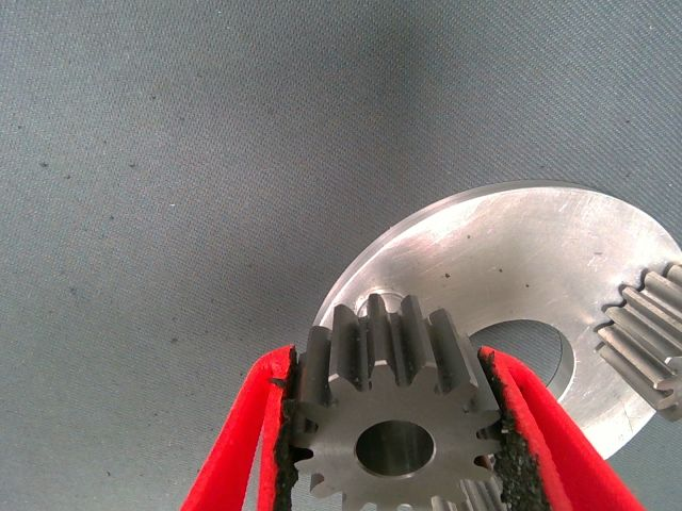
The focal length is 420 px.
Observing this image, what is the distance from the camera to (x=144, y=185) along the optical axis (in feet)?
0.381

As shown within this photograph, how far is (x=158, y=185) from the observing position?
11.7 cm

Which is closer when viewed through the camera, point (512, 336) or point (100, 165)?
point (100, 165)

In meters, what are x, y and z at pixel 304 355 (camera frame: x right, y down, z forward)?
(-0.009, 0.020, 0.088)

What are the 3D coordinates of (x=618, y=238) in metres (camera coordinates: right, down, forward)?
(0.088, -0.007, 0.134)

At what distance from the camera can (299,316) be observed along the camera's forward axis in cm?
13.9

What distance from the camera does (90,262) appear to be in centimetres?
12.3

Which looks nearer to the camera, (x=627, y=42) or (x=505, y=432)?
(x=505, y=432)

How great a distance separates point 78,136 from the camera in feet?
0.358

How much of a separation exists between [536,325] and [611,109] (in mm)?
75

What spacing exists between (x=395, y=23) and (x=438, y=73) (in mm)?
17

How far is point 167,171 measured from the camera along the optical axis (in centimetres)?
11.5

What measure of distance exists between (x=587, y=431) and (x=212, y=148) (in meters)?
0.181

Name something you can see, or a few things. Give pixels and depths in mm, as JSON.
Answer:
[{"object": "smaller gear", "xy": [393, 409], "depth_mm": 75}, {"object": "plate", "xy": [500, 257], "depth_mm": 132}]

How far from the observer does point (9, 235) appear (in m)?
0.117

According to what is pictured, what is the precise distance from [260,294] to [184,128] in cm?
5.4

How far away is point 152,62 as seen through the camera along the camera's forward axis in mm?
104

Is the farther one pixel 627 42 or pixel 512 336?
pixel 512 336
